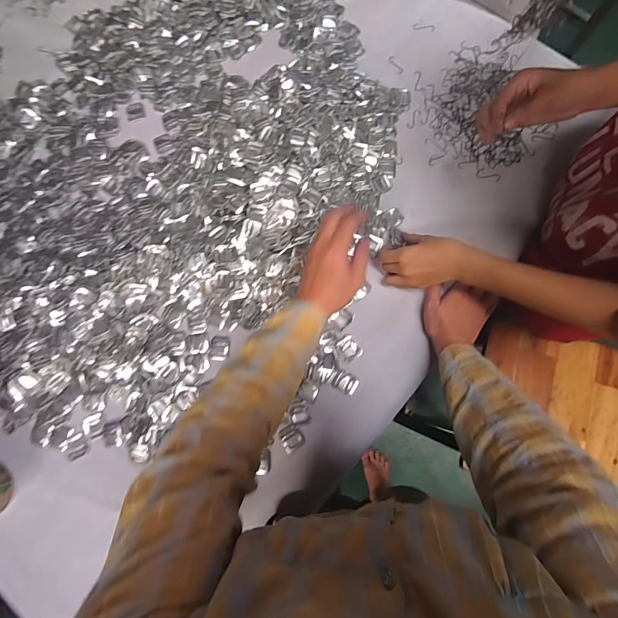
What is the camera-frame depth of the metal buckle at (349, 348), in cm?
52.5
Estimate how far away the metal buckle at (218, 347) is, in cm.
54.1
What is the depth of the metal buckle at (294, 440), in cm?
51.3
